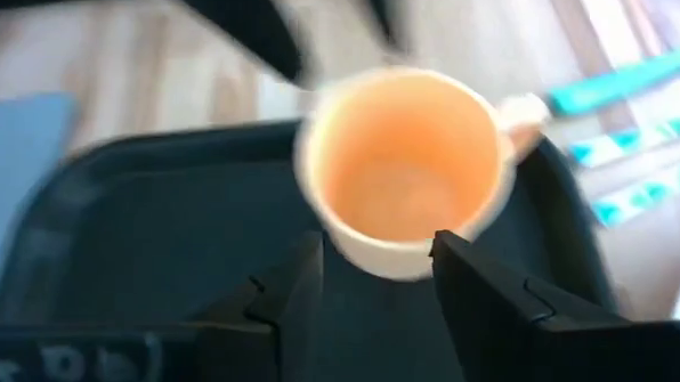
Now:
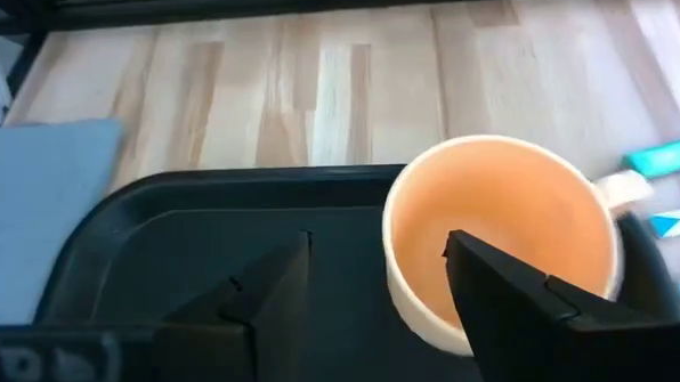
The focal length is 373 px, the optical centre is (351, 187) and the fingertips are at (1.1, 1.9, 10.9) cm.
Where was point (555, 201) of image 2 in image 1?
[467, 130]
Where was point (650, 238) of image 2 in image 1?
[567, 166]
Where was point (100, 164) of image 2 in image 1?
[54, 134]
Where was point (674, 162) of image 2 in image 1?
[595, 97]
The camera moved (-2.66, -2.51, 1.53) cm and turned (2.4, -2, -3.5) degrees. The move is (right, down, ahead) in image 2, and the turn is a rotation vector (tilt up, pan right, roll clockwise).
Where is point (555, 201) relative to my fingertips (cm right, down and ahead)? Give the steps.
Same point in image 1: (467, 130)
Lens distortion: small
With the camera's turn undone = (467, 130) rotated by (-2.4, 2, 3.5) degrees = (484, 153)
Disparity in x = 484 - 555 = -71 px
Pixels from centre = 484 - 351 = 133 px
Depth = (focal length · move right - pixels from centre · move ahead) / disparity = (373 · (-2.66) - 133 · 1.53) / (-71) = (-992.18 - 203.49) / (-71) = -1195.67 / (-71) = 16.8 cm
Right of the camera = (x - centre x) · depth / focal length = (555 - 351) · 16.8 / 373 = 9.2 cm
Down from the camera = (y - centre y) · depth / focal length = (201 - 187) · 16.8 / 373 = 0.6 cm
From the fingertips = (right, down, depth) - fingertips = (9.2, 0.6, 16.8) - (1.1, 1.9, 10.9) = (8.1, -1.3, 5.9) cm
Is that point where the fingertips would close? no
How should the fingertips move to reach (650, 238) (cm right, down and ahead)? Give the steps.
Same point in image 1: (567, 166)
Lens distortion: small
With the camera's turn undone = (567, 166) rotated by (-2.4, 2, 3.5) degrees = (585, 195)
Disparity in x = 585 - 650 = -65 px
Pixels from centre = 585 - 351 = 234 px
Depth = (focal length · move right - pixels from centre · move ahead) / disparity = (373 · (-2.66) - 234 · 1.53) / (-65) = (-992.18 - 358.02) / (-65) = -1350.2 / (-65) = 20.8 cm
Right of the camera ≈ 17.0 cm
Down from the camera ≈ 2.9 cm
From the fingertips = (right, down, depth) - fingertips = (17.0, 2.9, 20.8) - (1.1, 1.9, 10.9) = (15.9, 1.0, 9.9) cm
Is that point where the fingertips would close? no
